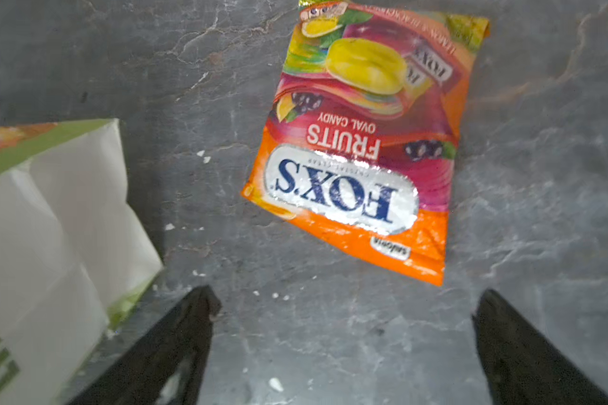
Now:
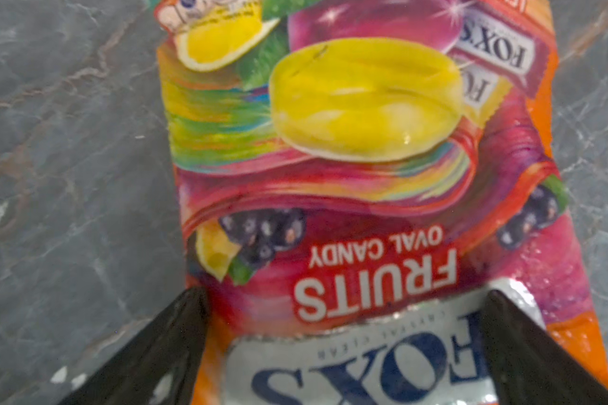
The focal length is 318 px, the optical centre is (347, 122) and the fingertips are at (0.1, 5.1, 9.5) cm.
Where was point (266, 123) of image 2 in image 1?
[322, 61]
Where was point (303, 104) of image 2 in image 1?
[338, 57]
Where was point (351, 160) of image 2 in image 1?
[348, 83]
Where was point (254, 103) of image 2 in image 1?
[321, 53]
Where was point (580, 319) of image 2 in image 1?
[437, 213]
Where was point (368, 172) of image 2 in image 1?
[352, 90]
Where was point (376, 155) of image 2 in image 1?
[358, 84]
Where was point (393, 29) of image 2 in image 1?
[384, 41]
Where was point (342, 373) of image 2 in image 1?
[315, 174]
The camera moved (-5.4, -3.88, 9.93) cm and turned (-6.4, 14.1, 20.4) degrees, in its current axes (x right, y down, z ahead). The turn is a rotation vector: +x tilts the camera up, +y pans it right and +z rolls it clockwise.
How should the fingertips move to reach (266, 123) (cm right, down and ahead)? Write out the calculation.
In image 1: (322, 61)
Lens distortion: small, but non-square pixels can throw off triangulation
Depth by eye ≈ 8.3 cm
Right of the camera = (x - centre x) · depth / focal length = (266 - 347) · 8.3 / 318 = -2.1 cm
Down from the camera = (y - centre y) · depth / focal length = (123 - 122) · 8.3 / 318 = 0.0 cm
Offset = (right, down, depth) - fingertips = (-2.1, 0.0, 8.3) - (0.1, 5.1, 9.5) = (-2.2, -5.1, -1.2) cm
Between the fingers? no
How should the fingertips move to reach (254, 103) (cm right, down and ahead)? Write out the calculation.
In image 1: (321, 53)
Lens distortion: small, but non-square pixels can throw off triangulation
Depth by eye ≈ 8.4 cm
Right of the camera = (x - centre x) · depth / focal length = (254 - 347) · 8.4 / 318 = -2.5 cm
Down from the camera = (y - centre y) · depth / focal length = (103 - 122) · 8.4 / 318 = -0.5 cm
Offset = (right, down, depth) - fingertips = (-2.5, -0.5, 8.4) - (0.1, 5.1, 9.5) = (-2.6, -5.6, -1.1) cm
Between the fingers? no
